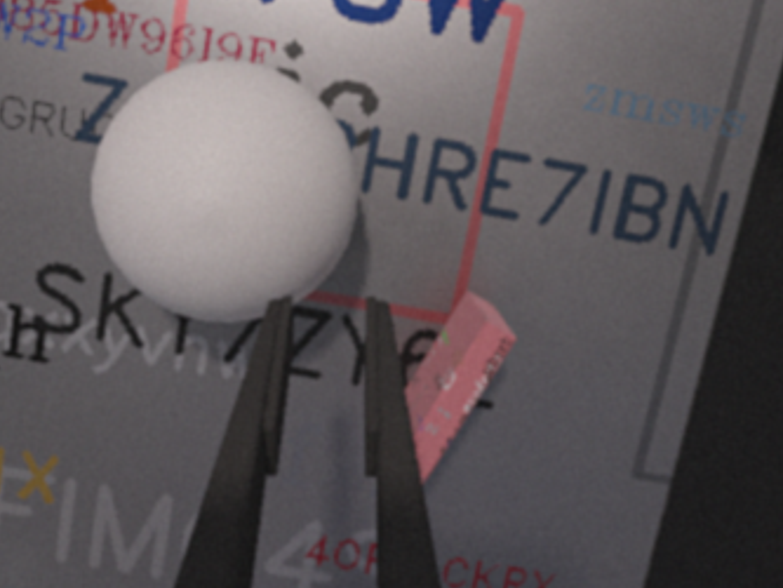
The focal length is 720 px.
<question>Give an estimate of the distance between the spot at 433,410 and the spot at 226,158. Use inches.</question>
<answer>3.5</answer>
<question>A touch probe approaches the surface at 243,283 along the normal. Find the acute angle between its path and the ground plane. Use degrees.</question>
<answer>53</answer>
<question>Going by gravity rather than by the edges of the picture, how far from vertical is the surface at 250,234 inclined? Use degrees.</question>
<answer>68</answer>
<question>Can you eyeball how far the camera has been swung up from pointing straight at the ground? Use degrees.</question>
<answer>14</answer>
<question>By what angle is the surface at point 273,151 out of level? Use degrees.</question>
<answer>36</answer>
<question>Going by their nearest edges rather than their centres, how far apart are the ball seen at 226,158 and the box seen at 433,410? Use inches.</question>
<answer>1.6</answer>
